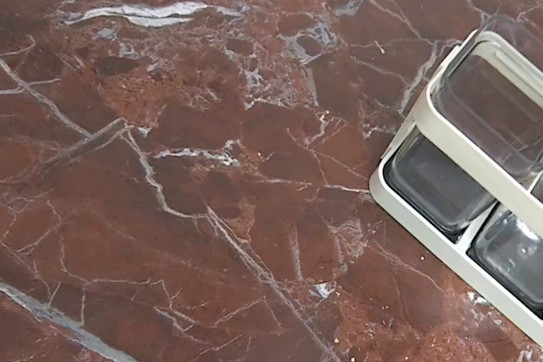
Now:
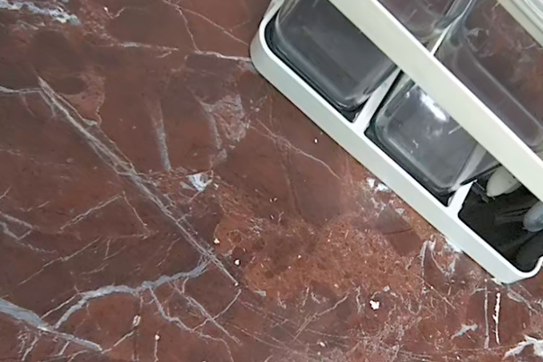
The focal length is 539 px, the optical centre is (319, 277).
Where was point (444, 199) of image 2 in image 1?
[540, 313]
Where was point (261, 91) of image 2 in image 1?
[377, 217]
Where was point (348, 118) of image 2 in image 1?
[452, 240]
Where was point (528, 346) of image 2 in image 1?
out of view
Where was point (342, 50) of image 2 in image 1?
[446, 184]
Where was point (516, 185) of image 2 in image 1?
out of view
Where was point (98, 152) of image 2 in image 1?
[246, 264]
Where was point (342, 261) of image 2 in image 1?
out of view
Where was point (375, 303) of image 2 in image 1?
out of view
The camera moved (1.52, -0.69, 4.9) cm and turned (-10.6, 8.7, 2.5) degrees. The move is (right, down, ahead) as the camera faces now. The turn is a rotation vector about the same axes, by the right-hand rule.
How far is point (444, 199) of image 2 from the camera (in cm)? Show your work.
Match in image 1: (540, 313)
Lens distortion: small
With the camera's turn undone = (540, 313) rotated by (10.6, -8.7, -2.5) degrees = (449, 206)
Parallax in y = 206 - 199 = 7 px, too small to triangulate
Depth by eye ≈ 34.3 cm
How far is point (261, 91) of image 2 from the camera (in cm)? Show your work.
Match in image 1: (377, 217)
Lens distortion: small, but non-square pixels can throw off triangulation
Depth by eye ≈ 32.2 cm
